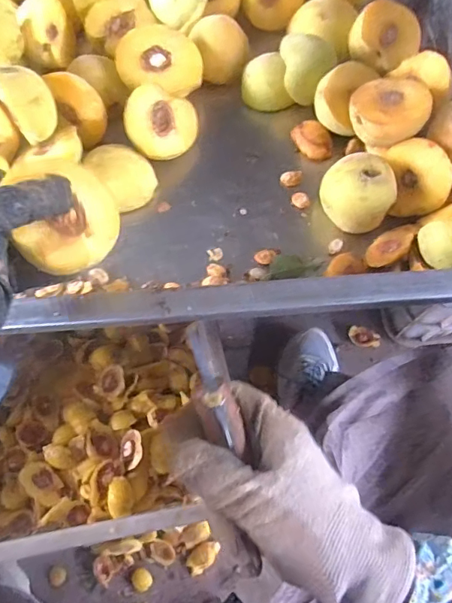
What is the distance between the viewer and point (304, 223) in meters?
0.445

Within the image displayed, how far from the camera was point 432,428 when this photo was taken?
0.326m

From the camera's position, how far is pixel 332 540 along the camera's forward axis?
243mm

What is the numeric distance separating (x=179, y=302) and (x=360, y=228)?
0.176 metres

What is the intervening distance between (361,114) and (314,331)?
1.385ft

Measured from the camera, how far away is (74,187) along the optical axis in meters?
0.315

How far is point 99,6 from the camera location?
489 millimetres

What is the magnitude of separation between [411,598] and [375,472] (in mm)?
113

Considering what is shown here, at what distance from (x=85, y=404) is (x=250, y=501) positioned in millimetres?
364

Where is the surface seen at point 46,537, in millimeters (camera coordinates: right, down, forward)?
(-169, 222, 446)

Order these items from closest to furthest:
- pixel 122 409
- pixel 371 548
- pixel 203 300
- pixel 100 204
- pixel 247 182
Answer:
pixel 371 548 < pixel 100 204 < pixel 203 300 < pixel 247 182 < pixel 122 409

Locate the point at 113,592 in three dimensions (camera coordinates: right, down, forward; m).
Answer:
(-0.158, 0.405, 0.663)

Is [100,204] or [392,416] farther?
[392,416]

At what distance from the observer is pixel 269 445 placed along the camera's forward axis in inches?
10.33

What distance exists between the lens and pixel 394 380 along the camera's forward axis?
0.399 m

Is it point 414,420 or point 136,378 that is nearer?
point 414,420

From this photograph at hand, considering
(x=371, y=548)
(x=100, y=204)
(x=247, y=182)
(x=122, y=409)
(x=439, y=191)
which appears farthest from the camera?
(x=122, y=409)

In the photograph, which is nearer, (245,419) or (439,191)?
(245,419)

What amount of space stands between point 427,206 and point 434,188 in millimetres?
15

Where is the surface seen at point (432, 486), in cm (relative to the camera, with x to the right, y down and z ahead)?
(13.1, 11.8, 31.1)

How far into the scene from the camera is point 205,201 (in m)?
0.445

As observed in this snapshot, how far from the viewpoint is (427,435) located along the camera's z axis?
1.069ft

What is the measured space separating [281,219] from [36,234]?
0.222 meters
